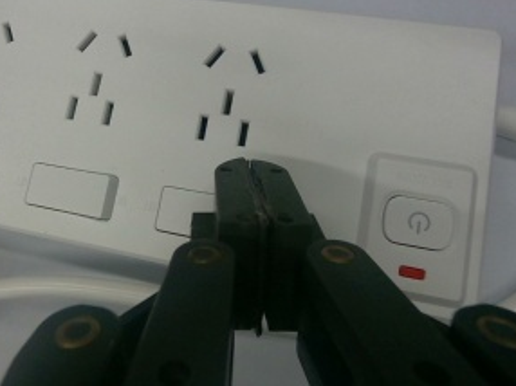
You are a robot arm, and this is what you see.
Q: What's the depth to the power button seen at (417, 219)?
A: 10.7 centimeters
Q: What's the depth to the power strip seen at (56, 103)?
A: 12.9 centimeters
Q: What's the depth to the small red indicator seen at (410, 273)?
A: 10.5 centimeters
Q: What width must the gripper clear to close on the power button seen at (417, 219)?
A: 1.7 centimeters
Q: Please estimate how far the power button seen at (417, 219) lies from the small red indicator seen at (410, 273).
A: 1.5 centimeters
